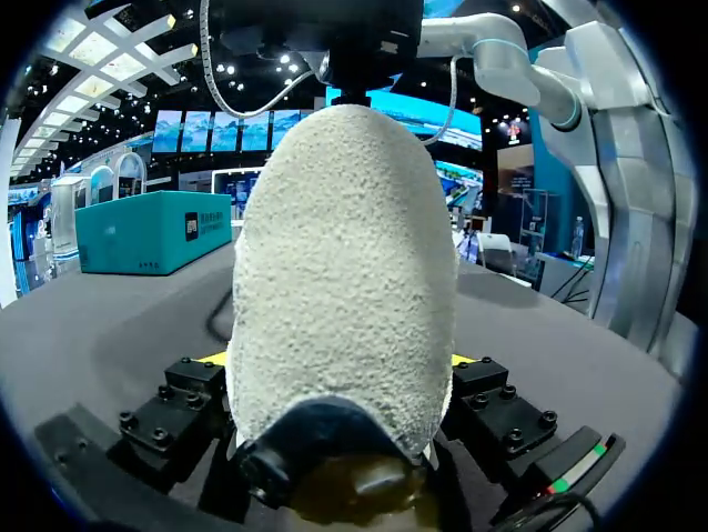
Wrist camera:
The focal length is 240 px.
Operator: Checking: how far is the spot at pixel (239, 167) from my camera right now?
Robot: Close to 421.2 cm.
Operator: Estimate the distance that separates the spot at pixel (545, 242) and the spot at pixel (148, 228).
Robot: Close to 249.0 cm.
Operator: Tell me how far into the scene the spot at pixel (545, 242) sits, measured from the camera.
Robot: Looks like 161.4 cm.
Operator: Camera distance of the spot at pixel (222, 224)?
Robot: Roughly 55.3 cm.
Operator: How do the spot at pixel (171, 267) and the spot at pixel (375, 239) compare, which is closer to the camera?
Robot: The spot at pixel (375, 239) sits closer.
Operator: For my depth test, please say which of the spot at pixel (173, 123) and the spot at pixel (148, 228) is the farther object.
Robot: It would be the spot at pixel (173, 123).
